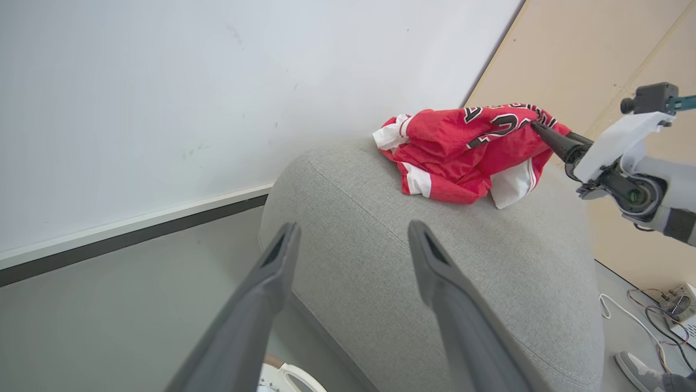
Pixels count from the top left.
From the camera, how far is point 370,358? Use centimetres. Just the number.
39.3

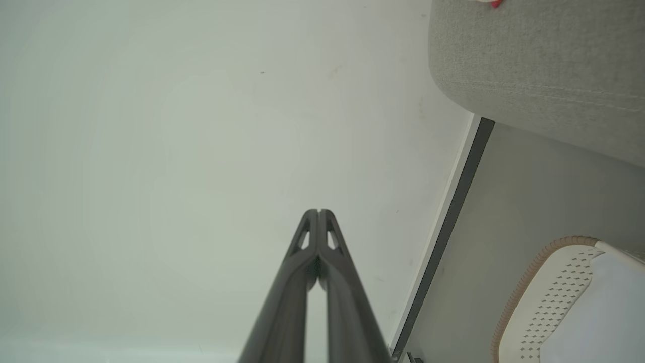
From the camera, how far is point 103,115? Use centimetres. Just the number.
56.6

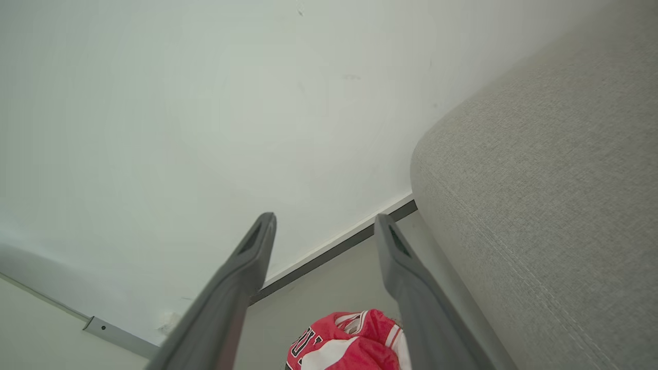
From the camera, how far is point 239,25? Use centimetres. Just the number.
49.9

